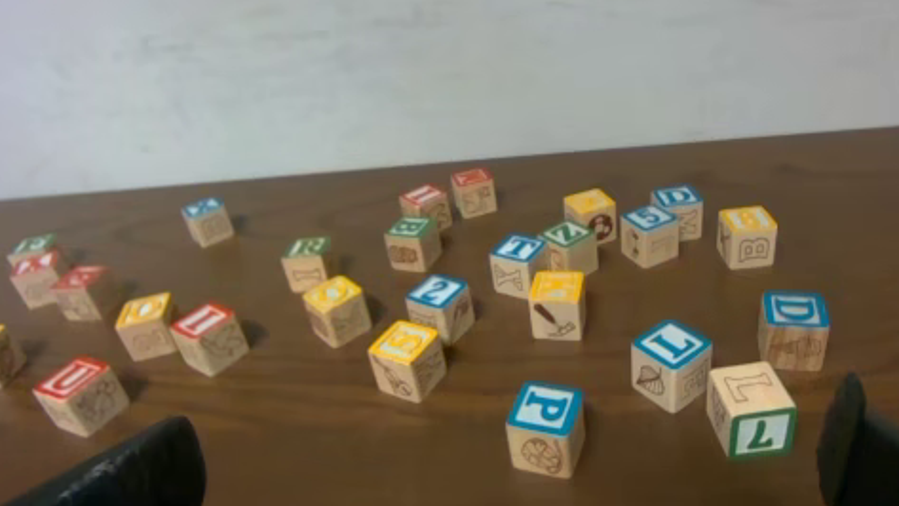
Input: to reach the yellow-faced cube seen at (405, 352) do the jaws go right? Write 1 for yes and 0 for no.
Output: 0
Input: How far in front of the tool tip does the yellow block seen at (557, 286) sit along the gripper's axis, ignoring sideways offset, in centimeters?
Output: 25.5 centimeters
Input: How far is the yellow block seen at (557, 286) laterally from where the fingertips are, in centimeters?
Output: 2.9 centimeters right
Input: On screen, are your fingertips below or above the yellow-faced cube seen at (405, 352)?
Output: below
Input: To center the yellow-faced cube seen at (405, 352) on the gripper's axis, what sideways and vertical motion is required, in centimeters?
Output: 5.6 centimeters left / 12.0 centimeters down
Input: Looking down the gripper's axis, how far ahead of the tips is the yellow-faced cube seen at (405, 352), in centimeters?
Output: 20.9 centimeters
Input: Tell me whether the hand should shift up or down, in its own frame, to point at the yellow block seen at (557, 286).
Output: down
